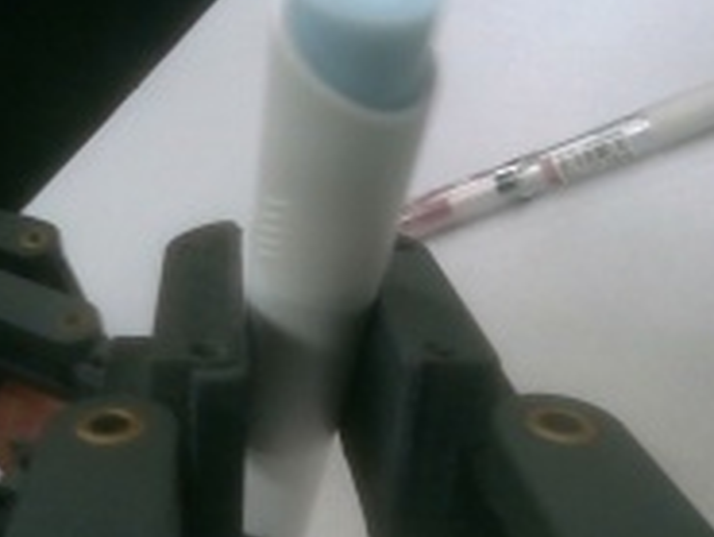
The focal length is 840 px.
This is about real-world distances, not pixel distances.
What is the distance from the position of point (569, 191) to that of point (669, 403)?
77 millimetres

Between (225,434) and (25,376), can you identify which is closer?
(225,434)

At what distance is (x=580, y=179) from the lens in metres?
0.25

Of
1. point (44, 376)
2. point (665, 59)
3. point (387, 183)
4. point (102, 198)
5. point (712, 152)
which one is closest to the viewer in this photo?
point (387, 183)

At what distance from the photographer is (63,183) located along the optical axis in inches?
18.31

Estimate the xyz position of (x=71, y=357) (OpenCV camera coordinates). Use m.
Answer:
(-0.049, 0.015, 0.140)

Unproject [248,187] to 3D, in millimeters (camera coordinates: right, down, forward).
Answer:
(-46, -34, 350)

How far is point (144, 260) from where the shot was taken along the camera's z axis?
0.35m

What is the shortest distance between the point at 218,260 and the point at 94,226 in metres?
0.33

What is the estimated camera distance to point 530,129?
277mm

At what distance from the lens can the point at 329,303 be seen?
0.273 feet

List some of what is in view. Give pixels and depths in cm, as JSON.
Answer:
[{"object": "pale blue end cap", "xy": [372, 17], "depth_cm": 6.3}]

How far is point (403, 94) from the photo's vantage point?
0.224ft

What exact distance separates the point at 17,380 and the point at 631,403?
0.13m

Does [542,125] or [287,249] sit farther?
[542,125]

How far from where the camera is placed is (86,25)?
1.17 meters

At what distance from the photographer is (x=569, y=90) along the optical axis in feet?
0.92

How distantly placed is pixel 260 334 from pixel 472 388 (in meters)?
0.02
